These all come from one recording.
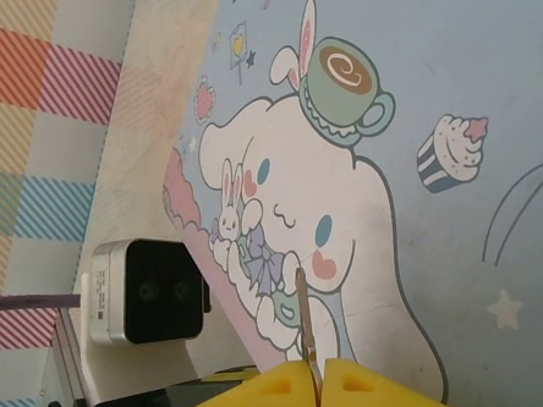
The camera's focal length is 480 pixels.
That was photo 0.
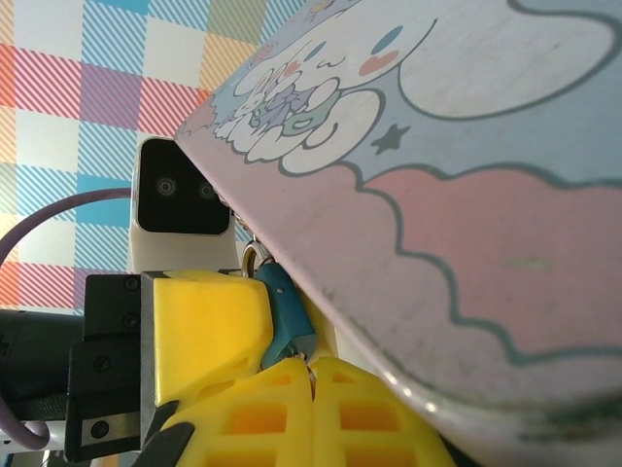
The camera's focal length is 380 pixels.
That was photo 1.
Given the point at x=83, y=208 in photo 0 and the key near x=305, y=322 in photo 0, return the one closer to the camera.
That would be the key near x=305, y=322 in photo 0.
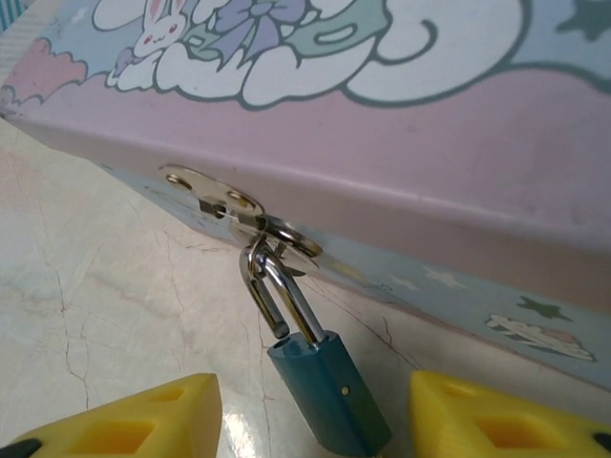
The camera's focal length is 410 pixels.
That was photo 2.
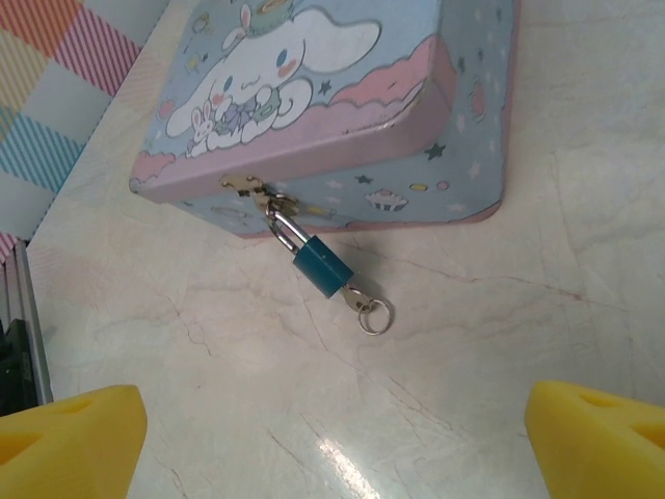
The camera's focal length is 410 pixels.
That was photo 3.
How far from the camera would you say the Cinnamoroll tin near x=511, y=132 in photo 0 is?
The depth is 81 mm.
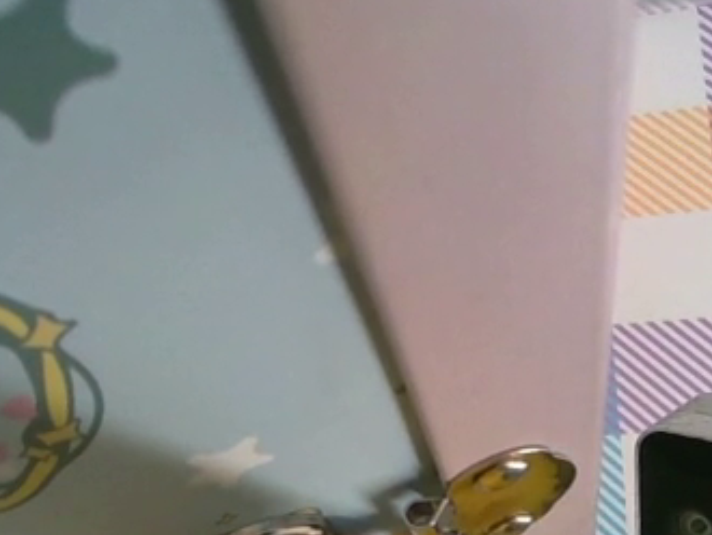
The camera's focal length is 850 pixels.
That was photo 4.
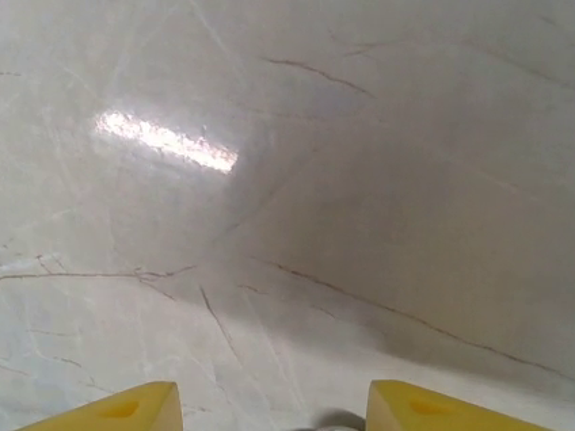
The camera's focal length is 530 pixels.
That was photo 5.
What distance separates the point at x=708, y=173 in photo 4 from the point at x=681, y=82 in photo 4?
Just about 82 mm.
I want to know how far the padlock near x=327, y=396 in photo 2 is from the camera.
About 82 mm.
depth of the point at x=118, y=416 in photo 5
77 mm or so.
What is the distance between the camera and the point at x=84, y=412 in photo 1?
It's roughly 142 mm from the lens.
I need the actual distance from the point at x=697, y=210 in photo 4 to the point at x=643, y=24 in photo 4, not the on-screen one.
The distance is about 171 mm.
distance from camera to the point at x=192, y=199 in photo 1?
Maybe 178 mm.
